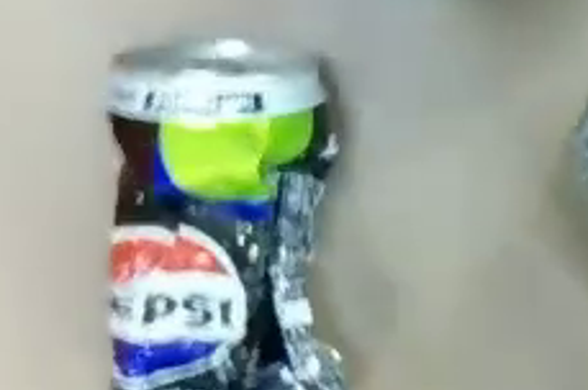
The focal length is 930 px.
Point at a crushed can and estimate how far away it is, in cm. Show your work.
Position in the image: (211, 262)
Opposite edges: (108, 266), (308, 263)
Size in the image = sqrt((308 - 108)**2 + (266 - 263)**2) = 200 px
Physical size ~ 5.3 cm
Depth = focal length * physical size / size in the image = 930 * 5.3 / 200 = 24.6 cm
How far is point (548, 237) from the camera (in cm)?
26.9
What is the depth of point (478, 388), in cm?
28.1
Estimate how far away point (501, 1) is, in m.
0.25
